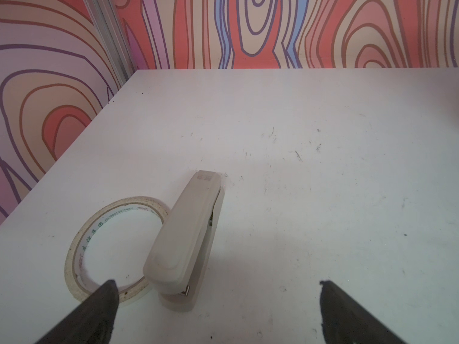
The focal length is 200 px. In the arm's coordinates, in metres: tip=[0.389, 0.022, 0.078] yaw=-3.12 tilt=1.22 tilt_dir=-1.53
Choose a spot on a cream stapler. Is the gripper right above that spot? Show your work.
Cream stapler: pixel (188, 237)
Going straight down, the gripper lands at: (222, 322)
Gap right in the picture ≈ -0.020 m
Gap up in the picture ≈ 0.039 m
Picture right, in the arm's axes = (cos(yaw), sin(yaw)) = (cos(-3.12), sin(-3.12)) = (-1.000, -0.022)
Picture up, in the arm's axes = (-sin(yaw), cos(yaw)) = (0.022, -1.000)
Move = gap right * picture right + gap up * picture up = -0.020 * (-1.000, -0.022) + 0.039 * (0.022, -1.000) = (0.021, -0.039) m
New position = tip + move = (0.389, 0.022) + (0.021, -0.039) = (0.410, -0.017) m
Distance to move = sqrt(0.021^2 + (-0.039)^2) = 0.044 m
Lined up (within 0.02 m)? 0.044 >= 0.02, so no
